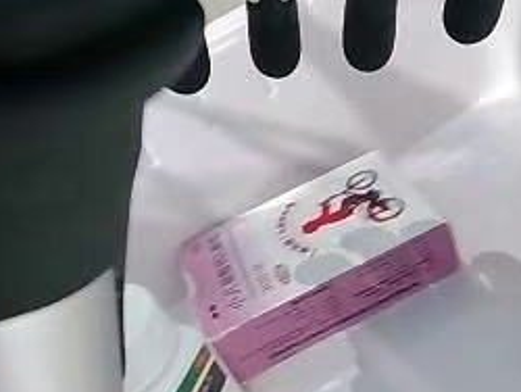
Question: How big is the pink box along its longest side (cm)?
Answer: 9.5

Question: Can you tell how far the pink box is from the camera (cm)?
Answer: 23.6

